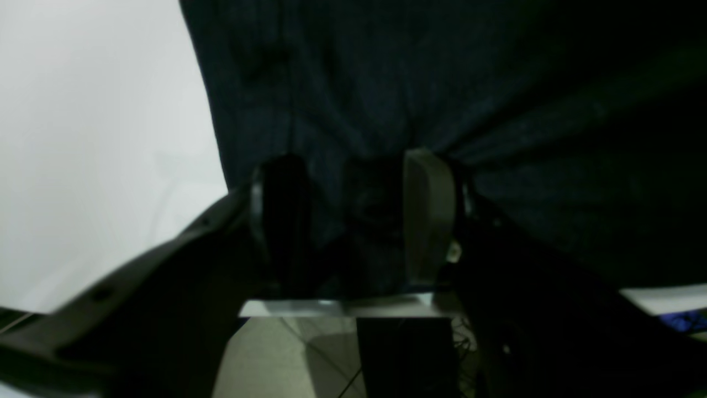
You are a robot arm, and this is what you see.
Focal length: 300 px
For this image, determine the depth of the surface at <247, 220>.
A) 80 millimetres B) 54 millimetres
A
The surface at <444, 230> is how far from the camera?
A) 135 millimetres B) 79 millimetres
B
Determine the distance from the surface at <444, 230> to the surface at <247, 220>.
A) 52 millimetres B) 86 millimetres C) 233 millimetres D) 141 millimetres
A
